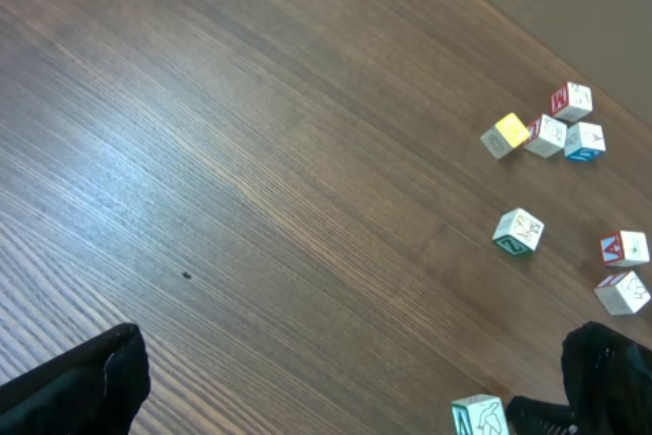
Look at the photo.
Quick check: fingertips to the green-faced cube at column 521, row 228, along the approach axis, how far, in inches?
It's 10.9 inches.
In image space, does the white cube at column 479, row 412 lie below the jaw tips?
Yes.
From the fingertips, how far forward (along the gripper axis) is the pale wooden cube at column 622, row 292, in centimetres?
Something like 25.9 centimetres.
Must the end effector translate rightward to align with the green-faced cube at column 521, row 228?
Yes.
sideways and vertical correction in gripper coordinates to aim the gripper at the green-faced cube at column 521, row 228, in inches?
Move 5.7 inches to the right and 5.4 inches down.
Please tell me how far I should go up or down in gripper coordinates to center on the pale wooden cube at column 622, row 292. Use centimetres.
In the gripper frame, the vertical correction needed to align with the pale wooden cube at column 622, row 292 is 19.5 centimetres down.
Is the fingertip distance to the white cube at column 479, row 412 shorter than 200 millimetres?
No.
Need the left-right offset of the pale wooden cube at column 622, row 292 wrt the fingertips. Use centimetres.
It's 24.4 centimetres to the right.
